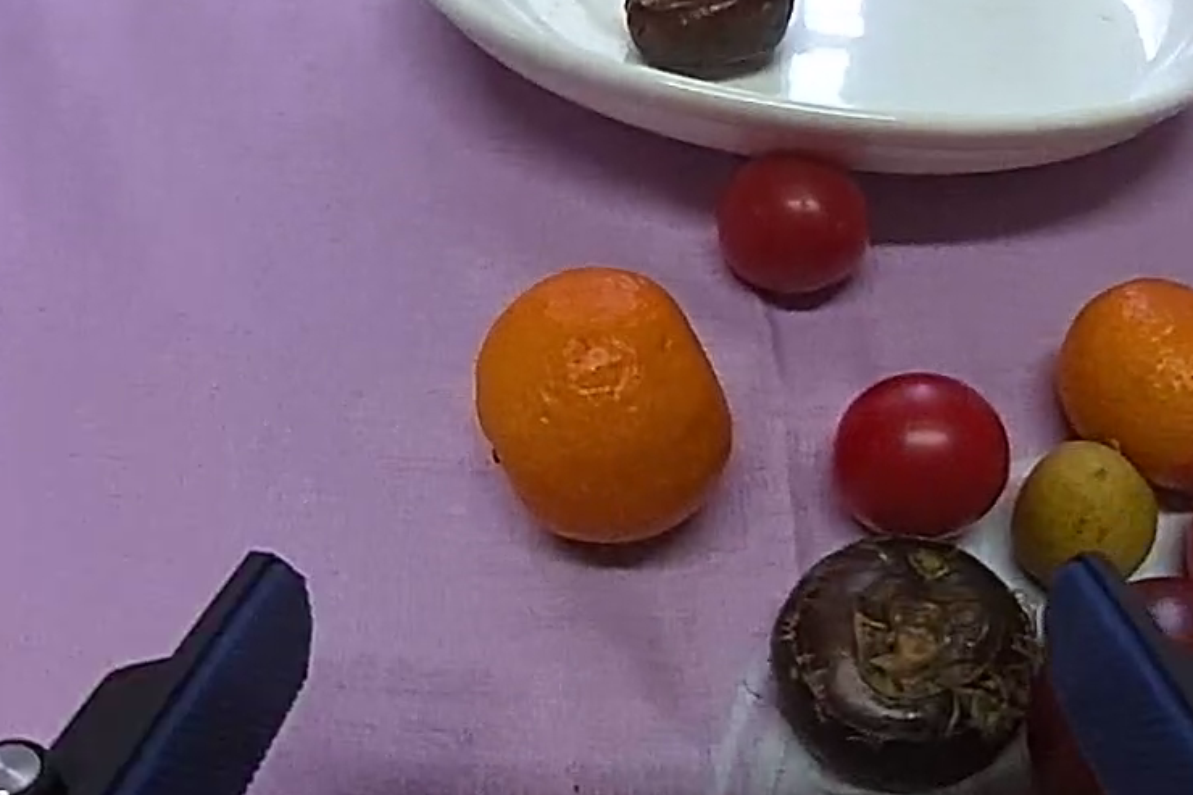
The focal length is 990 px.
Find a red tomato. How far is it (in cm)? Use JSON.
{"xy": [916, 450], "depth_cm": 15.9}
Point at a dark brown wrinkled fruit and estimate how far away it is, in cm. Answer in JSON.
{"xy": [898, 647], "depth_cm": 13.7}
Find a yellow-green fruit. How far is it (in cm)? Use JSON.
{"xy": [1087, 502], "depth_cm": 15.4}
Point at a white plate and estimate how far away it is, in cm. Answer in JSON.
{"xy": [1069, 21], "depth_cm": 28.5}
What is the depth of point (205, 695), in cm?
8.5
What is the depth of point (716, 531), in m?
0.173
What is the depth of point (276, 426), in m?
0.181
